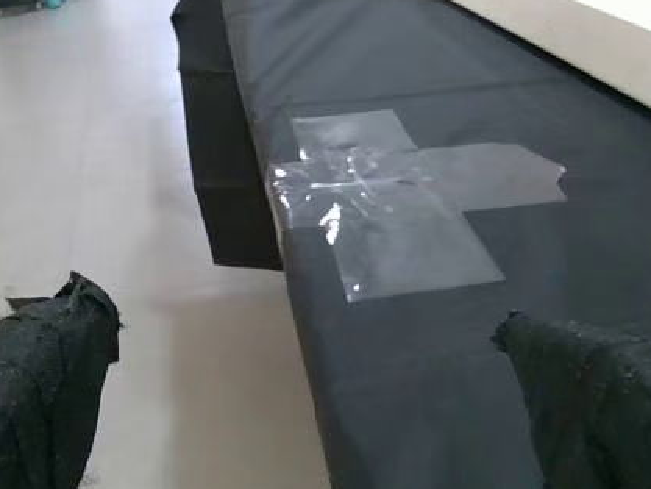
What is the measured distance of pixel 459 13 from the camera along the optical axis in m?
0.50

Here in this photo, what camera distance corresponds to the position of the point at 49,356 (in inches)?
2.97

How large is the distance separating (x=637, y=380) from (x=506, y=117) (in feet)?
0.92

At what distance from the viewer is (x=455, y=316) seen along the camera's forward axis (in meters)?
0.22

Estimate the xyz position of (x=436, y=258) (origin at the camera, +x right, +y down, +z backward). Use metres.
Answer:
(0.041, 0.005, -0.245)

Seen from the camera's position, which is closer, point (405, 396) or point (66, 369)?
point (66, 369)

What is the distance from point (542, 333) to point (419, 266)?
0.474 ft

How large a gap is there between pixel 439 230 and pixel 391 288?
0.04 metres

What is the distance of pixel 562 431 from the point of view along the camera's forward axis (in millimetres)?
89

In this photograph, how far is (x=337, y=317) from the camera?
22.2 centimetres

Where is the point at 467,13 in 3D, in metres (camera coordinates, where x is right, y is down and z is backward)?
(0.108, -0.177, -0.500)

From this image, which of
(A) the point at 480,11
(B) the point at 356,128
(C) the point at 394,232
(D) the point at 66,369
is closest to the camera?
(D) the point at 66,369

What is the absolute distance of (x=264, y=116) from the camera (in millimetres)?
352

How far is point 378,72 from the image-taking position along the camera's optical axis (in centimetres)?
39.5

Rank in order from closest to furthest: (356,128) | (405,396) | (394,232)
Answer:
(405,396) < (394,232) < (356,128)

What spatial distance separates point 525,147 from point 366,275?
0.12 metres

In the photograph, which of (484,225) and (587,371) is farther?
(484,225)

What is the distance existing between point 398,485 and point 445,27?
37.0cm

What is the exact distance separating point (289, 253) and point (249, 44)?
0.24 metres

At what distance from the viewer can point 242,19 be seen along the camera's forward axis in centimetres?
49.9

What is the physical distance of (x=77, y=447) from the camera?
8.4 cm

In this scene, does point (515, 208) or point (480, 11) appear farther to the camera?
point (480, 11)

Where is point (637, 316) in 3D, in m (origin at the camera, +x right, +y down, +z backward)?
(0.101, 0.023, -0.215)
